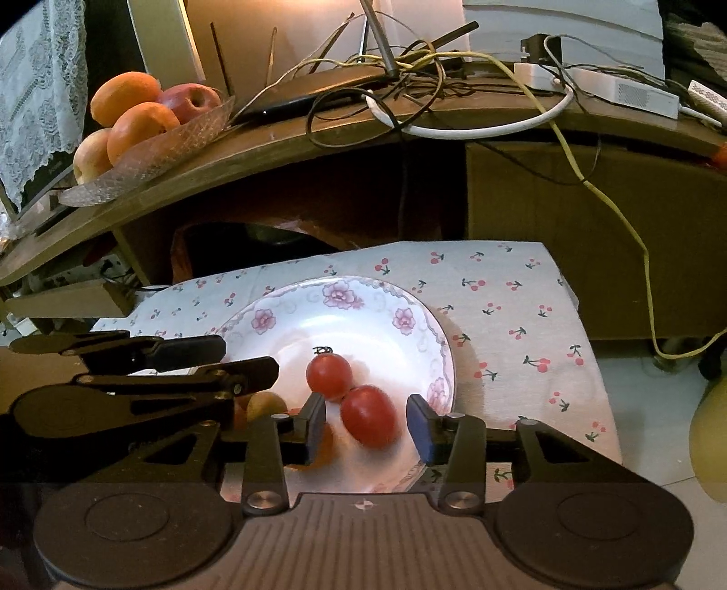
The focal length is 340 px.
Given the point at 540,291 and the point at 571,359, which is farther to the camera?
the point at 540,291

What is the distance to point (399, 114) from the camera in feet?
0.719

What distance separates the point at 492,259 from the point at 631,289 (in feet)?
0.586

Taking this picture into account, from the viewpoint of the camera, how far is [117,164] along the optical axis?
220mm

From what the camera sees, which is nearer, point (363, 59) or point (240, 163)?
point (240, 163)

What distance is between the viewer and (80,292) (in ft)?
1.149

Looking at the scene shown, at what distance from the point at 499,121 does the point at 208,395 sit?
0.852 ft

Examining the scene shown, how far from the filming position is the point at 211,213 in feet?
1.237

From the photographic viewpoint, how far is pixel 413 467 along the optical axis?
0.144 m

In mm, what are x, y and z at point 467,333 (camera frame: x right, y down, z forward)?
(70, 9, 225)

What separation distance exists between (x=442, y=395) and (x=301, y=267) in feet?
0.674

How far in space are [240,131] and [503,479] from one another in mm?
415

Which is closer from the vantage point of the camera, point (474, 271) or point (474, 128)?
point (474, 128)

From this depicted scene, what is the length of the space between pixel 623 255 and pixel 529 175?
13.1 centimetres

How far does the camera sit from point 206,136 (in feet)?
0.912

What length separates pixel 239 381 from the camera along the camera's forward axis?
0.154 meters

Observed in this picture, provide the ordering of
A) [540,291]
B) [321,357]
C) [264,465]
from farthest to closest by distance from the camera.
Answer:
[540,291], [321,357], [264,465]

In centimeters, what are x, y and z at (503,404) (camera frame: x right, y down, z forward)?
(8.1, 5.0, 18.3)

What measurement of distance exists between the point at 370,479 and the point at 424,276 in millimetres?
164

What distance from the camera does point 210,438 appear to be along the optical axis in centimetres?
7.5

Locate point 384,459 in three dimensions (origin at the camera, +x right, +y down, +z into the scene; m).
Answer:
(0.010, 0.075, 0.170)

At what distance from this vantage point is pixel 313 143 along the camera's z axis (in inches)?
9.32

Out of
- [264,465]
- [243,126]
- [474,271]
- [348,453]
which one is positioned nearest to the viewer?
[264,465]
